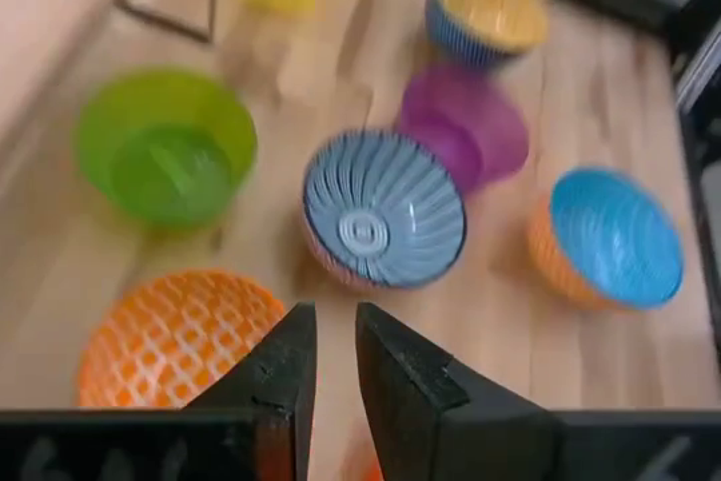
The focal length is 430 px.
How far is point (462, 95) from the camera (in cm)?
41.8
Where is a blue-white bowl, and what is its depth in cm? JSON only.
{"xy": [383, 219], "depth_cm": 34.4}
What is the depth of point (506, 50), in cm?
39.9
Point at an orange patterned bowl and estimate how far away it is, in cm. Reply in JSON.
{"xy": [188, 325], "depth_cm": 25.4}
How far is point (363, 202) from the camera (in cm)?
34.6
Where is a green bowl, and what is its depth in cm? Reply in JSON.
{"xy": [164, 134], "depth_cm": 34.2}
